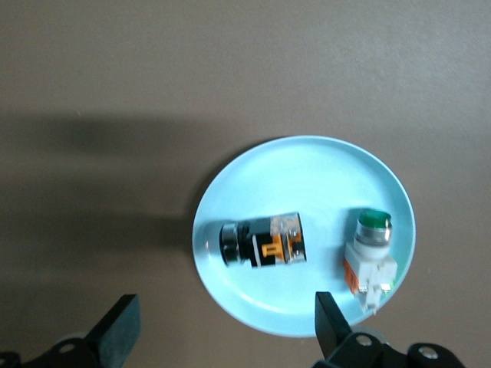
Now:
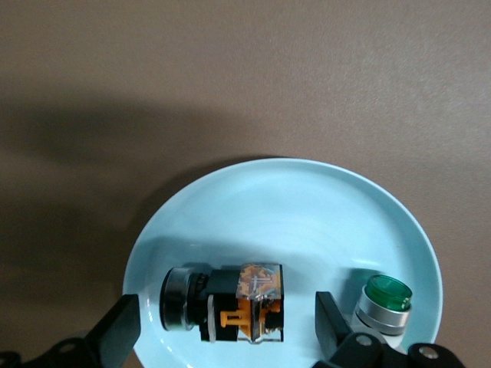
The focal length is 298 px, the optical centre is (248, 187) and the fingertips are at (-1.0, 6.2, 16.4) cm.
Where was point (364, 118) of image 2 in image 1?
[340, 100]
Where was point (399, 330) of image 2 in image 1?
[385, 243]
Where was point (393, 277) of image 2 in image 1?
[377, 208]
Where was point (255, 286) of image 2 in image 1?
[282, 227]
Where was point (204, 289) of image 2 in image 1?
[248, 233]
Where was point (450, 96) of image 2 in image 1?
[399, 74]
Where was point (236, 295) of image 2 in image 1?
[270, 234]
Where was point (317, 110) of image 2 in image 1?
[307, 99]
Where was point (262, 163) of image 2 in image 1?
[274, 143]
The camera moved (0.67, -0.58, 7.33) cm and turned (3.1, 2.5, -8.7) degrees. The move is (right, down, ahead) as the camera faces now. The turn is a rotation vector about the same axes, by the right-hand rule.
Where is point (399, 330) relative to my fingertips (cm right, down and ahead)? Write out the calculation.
Same point in image 1: (385, 243)
Lens distortion: small
Corrected for the turn = (385, 243) rotated by (-3.1, -2.5, 8.7) degrees = (360, 278)
Shift in y = 278 - 330 = -52 px
Pixels from centre = 278 - 187 = 91 px
Depth = (focal length × move down - pixels from centre × move ahead) / shift = (298 × (-0.58) - 91 × 7.33) / (-52) = (-172.84 - 667.03) / (-52) = -839.87 / (-52) = 16.2 cm
Right of the camera ≈ 8.3 cm
Down from the camera ≈ 7.9 cm
From the fingertips = (right, down, depth) - fingertips = (8.3, 7.9, 16.2) - (-1.0, 6.2, 16.4) = (9.3, 1.7, -0.2) cm
Would closing now pinch that exact spot? no
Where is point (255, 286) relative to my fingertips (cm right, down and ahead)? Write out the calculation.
Same point in image 1: (282, 227)
Lens distortion: small
Corrected for the turn = (282, 227) rotated by (-3.1, -2.5, 8.7) degrees = (261, 247)
Shift in y = 247 - 286 = -39 px
Pixels from centre = 247 - 187 = 60 px
Depth = (focal length × move down - pixels from centre × move ahead) / shift = (298 × (-0.58) - 60 × 7.33) / (-39) = (-172.84 - 439.8) / (-39) = -612.64 / (-39) = 15.7 cm
Right of the camera = (x - centre x) × depth / focal length = (255 - 248) × 15.7 / 298 = 0.4 cm
Down from the camera = (y - centre y) × depth / focal length = (286 - 187) × 15.7 / 298 = 5.2 cm
From the fingertips = (right, down, depth) - fingertips = (0.4, 5.2, 15.7) - (-1.0, 6.2, 16.4) = (1.4, -1.0, -0.7) cm
Would closing now pinch that exact spot? maybe
